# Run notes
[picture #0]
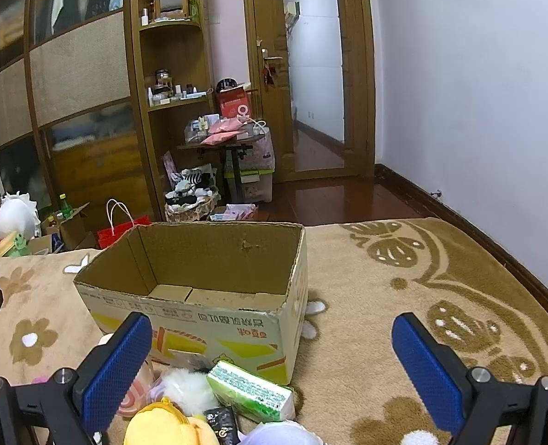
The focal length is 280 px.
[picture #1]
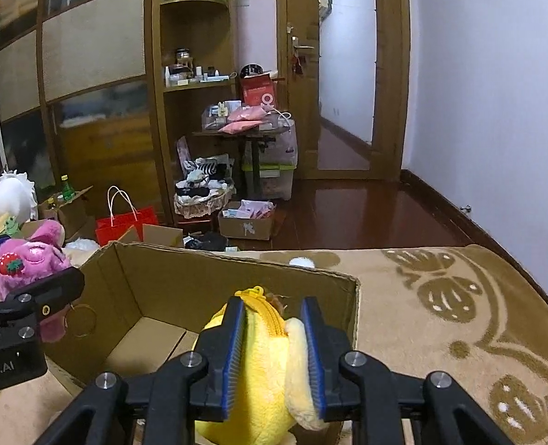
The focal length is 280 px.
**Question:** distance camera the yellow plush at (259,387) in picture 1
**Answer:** 0.3 feet

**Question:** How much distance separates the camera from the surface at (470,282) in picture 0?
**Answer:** 1.2 feet

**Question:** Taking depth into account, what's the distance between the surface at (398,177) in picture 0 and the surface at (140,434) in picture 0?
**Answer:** 6.8 feet

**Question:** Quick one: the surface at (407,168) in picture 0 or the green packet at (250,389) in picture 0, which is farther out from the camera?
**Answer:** the surface at (407,168) in picture 0

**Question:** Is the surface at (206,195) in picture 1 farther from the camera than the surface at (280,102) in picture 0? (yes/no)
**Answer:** no

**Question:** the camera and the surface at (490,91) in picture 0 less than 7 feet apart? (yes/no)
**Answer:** yes

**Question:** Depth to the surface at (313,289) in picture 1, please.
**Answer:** 0.7 feet

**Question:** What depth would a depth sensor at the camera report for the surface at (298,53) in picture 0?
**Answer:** 5.8 feet

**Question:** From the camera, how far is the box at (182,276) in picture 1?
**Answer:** 0.8 feet

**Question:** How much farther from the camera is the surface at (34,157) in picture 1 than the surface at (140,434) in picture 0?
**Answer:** 3.8 feet

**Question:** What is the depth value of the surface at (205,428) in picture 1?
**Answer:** 0.3 feet

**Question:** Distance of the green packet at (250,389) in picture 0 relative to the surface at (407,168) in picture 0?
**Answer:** 6.3 feet

